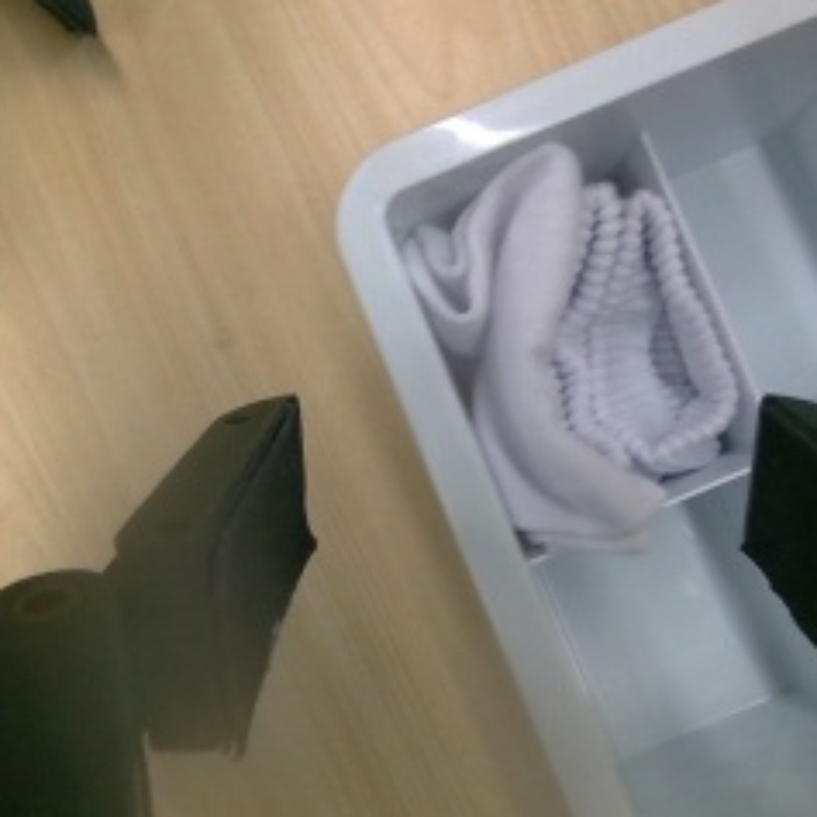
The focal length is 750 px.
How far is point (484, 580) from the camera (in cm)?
13.6
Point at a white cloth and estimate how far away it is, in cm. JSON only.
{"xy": [556, 291], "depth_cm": 14.8}
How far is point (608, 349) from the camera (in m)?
0.180
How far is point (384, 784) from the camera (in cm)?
21.6
